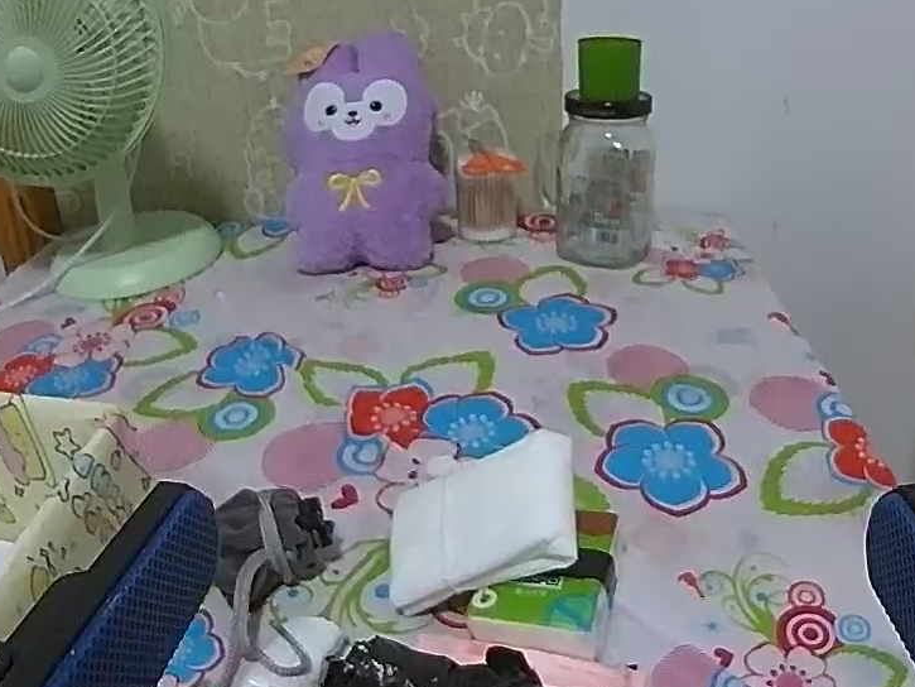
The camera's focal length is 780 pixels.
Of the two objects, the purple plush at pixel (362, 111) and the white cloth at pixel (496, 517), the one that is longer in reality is the purple plush.
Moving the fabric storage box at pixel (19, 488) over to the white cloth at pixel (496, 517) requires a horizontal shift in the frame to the right.
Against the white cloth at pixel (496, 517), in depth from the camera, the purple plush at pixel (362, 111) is farther.
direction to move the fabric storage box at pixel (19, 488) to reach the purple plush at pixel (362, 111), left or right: right
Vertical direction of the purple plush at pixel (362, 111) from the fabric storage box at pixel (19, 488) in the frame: up
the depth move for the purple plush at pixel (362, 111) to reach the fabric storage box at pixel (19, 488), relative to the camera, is closer
